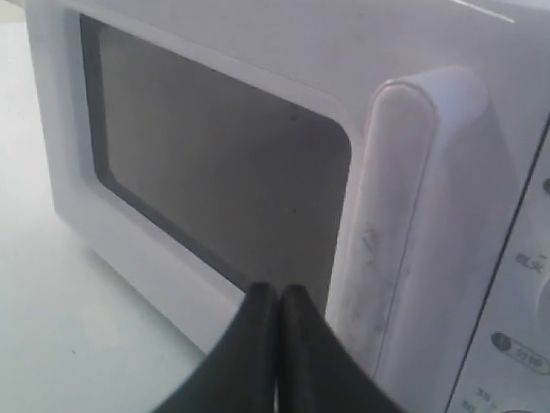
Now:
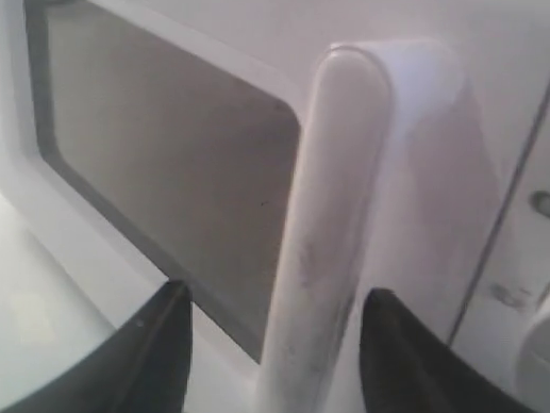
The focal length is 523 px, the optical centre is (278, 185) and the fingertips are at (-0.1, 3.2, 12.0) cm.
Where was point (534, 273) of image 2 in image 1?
[549, 241]
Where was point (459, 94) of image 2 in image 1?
[484, 109]
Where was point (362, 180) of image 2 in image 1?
[414, 182]
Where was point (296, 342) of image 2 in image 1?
[363, 309]
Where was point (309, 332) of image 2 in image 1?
[374, 299]
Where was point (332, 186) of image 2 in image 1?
[390, 188]
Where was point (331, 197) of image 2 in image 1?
[389, 196]
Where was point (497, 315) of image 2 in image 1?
[521, 276]
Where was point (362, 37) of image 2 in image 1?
[406, 71]
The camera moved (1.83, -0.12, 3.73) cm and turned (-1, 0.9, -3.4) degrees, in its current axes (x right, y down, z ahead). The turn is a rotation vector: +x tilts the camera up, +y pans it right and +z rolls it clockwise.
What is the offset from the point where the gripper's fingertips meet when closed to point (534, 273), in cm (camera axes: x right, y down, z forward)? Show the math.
Match in image 1: (549, 241)
Lens distortion: small
Without the rotation = (549, 241) rotated by (1, -0.9, 3.4) degrees = (535, 247)
Parallax in y = 247 − 273 = -26 px
Pixels from centre = 247 − 185 = 62 px
Depth = (focal length × move down − pixels from centre × move ahead) ÷ parallax = (523 × (-0.12) − 62 × 3.73) ÷ (-26) = (-62.76 − 231.26) ÷ (-26) = -294.02 ÷ (-26) = 11.3 cm
Right of the camera = (x − centre x) × depth ÷ focal length = (534 − 278) × 11.3 ÷ 523 = 5.5 cm
Down from the camera = (y − centre y) × depth ÷ focal length = (273 − 185) × 11.3 ÷ 523 = 1.9 cm
Offset = (right, down, depth) − fingertips = (5.5, 1.9, 11.3) − (-0.1, 3.2, 12.0) = (5.6, -1.3, -0.7) cm
Is that point where the fingertips would close? no
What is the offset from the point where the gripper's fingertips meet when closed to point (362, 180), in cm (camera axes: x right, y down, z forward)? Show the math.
Match in image 1: (414, 182)
Lens distortion: small
Without the rotation = (414, 182) rotated by (1, -0.9, 3.4) degrees = (405, 181)
Parallax in x = 405 − 362 = 43 px
Pixels from centre = 405 − 278 = 127 px
Depth = (focal length × move right − pixels from centre × move ahead) ÷ parallax = (523 × 1.83 − 127 × 3.73) ÷ 43 = (957.09 − 473.71) ÷ 43 = 483.38 ÷ 43 = 11.2 cm
Right of the camera = (x − centre x) × depth ÷ focal length = (362 − 278) × 11.2 ÷ 523 = 1.8 cm
Down from the camera = (y − centre y) × depth ÷ focal length = (180 − 185) × 11.2 ÷ 523 = -0.1 cm
Offset = (right, down, depth) − fingertips = (1.8, -0.1, 11.2) − (-0.1, 3.2, 12.0) = (1.9, -3.3, -0.8) cm
Is that point where the fingertips would close? no
